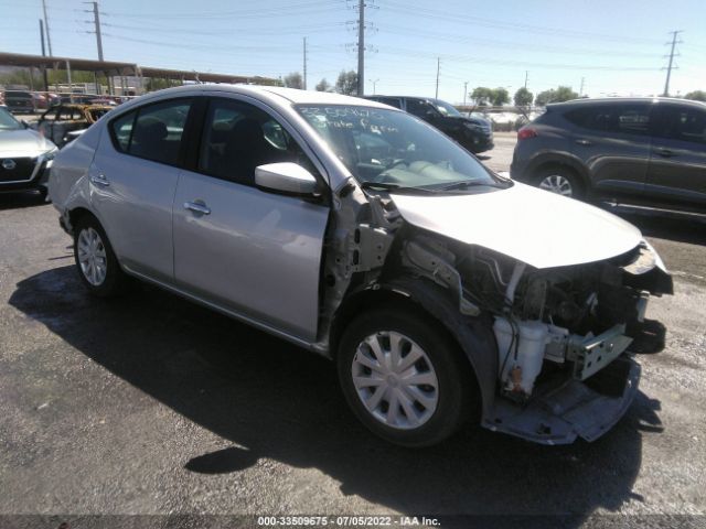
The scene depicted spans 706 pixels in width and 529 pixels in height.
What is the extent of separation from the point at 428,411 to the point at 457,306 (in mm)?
529

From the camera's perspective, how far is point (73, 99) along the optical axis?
25078 mm

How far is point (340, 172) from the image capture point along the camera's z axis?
2967 mm

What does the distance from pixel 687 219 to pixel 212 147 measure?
7.74 meters

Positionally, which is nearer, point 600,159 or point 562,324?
point 562,324

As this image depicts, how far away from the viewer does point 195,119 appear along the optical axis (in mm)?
3742

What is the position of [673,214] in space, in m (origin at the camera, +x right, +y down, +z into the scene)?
(5.05, -0.79, 8.90)

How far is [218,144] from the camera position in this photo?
359cm

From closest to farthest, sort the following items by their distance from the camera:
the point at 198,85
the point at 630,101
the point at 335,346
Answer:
1. the point at 335,346
2. the point at 198,85
3. the point at 630,101

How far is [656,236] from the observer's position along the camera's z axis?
741cm

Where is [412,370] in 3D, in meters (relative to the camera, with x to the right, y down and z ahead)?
(0.28, 0.51, 2.71)

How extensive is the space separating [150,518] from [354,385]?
1.12 metres

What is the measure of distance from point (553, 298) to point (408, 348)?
73 centimetres

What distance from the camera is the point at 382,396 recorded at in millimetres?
2852

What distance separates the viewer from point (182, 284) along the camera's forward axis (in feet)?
12.6

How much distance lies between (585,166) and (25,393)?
279 inches

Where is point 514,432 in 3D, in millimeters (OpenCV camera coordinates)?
(721, 750, 2516)

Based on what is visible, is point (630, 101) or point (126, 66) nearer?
point (630, 101)

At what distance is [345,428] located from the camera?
9.93 feet

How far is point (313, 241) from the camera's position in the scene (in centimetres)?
295

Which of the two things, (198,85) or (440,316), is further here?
(198,85)

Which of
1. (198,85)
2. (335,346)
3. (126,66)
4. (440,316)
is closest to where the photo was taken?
(440,316)

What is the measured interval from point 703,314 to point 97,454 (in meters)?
4.64
